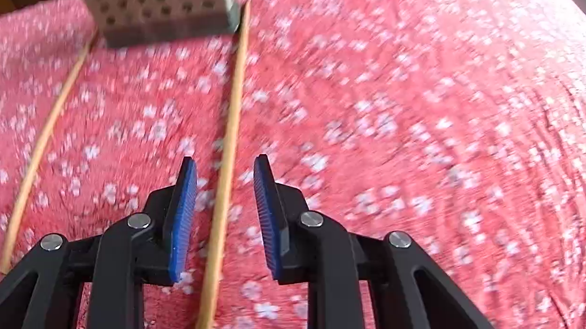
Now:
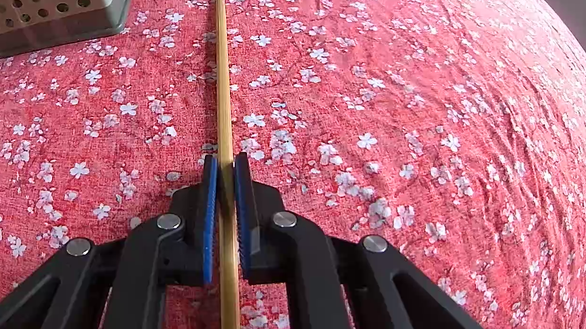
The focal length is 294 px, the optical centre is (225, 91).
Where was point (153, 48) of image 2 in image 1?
[272, 47]
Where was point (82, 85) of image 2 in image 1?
[212, 74]
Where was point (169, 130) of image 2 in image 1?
[298, 113]
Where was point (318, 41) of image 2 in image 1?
[402, 47]
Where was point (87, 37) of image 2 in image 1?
[206, 34]
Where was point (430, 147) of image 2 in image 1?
[487, 131]
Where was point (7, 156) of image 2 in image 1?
[140, 134]
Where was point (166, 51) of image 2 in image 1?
[284, 50]
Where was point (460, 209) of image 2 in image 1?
[510, 179]
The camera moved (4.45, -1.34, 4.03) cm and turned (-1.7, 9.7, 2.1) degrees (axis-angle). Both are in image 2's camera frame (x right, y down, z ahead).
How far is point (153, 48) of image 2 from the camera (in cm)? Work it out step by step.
Match in image 1: (272, 47)
Lens distortion: small
With the camera's turn undone = (272, 47) rotated by (1.7, -9.7, -2.1) degrees = (220, 38)
Shift in x = 220 - 153 = 67 px
Pixels from centre = 220 - 225 = -5 px
Depth = (focal length · move right - pixels from centre · move ahead) / shift = (294 · 4.45 - (-5) · 4.03) / 67 = (1308.3 - (-20.15)) / 67 = 1328.45 / 67 = 19.8 cm
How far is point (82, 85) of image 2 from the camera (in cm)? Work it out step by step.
Match in image 1: (212, 74)
Lens distortion: too large to triangulate
Depth by eye ≈ 17.4 cm
